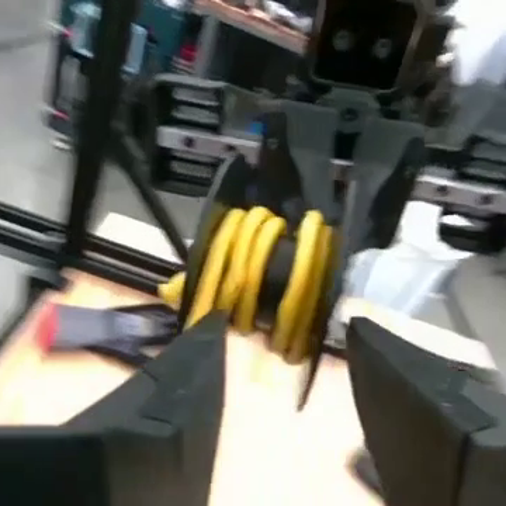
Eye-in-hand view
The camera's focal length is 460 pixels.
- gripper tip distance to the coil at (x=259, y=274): 1.6 cm
